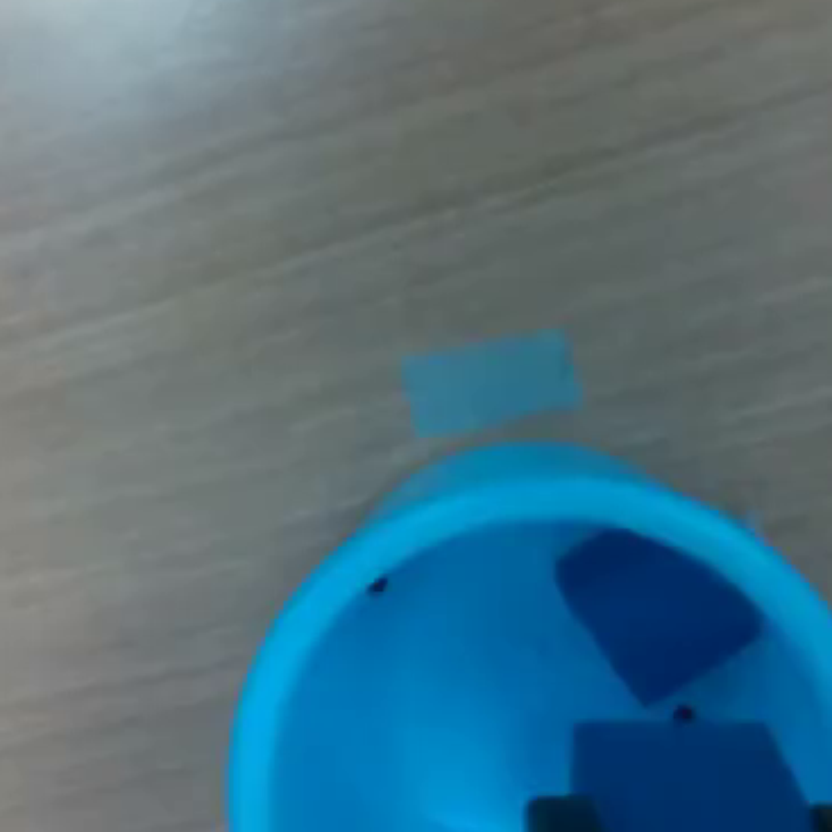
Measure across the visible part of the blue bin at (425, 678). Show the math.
Real size ≈ 9.3 cm
Edge pixels: (229, 782), (809, 587)
Apparent size = √((809 − 229)² + (782 − 587)²) = 612 px
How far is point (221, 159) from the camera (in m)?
0.267
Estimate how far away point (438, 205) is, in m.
0.268
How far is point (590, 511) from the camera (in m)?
0.203
